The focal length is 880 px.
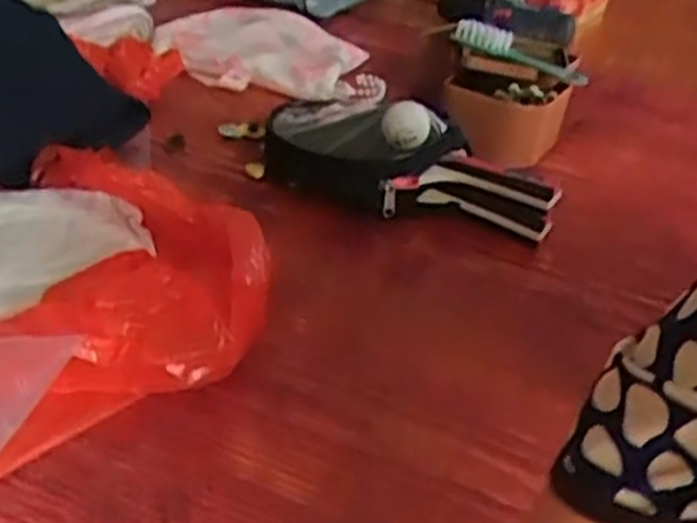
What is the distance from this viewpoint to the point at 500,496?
1.631ft

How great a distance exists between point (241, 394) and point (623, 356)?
0.269 meters

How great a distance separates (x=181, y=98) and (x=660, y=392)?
2.122 feet

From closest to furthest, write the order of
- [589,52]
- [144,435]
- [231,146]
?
[144,435] → [231,146] → [589,52]

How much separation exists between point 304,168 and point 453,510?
0.330 meters

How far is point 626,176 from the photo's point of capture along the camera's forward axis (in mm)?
874

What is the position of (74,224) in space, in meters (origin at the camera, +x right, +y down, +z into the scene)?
(-0.202, -0.027, 0.641)

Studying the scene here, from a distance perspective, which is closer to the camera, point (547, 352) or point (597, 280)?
point (547, 352)

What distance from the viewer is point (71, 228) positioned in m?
0.636

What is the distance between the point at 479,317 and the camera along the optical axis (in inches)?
25.68

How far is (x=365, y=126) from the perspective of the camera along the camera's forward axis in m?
0.726

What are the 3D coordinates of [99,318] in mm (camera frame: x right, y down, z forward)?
(-143, 33, 501)

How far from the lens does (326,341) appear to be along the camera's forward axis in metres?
0.602

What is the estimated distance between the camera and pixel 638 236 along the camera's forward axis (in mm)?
756

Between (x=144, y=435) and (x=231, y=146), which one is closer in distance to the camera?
(x=144, y=435)

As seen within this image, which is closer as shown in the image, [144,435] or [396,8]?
[144,435]

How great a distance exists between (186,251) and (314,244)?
0.342 ft

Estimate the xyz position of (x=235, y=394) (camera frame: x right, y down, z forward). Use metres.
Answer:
(-0.069, 0.081, 0.533)

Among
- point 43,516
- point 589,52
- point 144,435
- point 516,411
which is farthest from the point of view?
point 589,52

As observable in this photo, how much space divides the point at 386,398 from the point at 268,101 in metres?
0.429

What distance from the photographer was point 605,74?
112.3cm

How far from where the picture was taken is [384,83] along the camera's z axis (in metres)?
0.940

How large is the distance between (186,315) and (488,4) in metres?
0.752
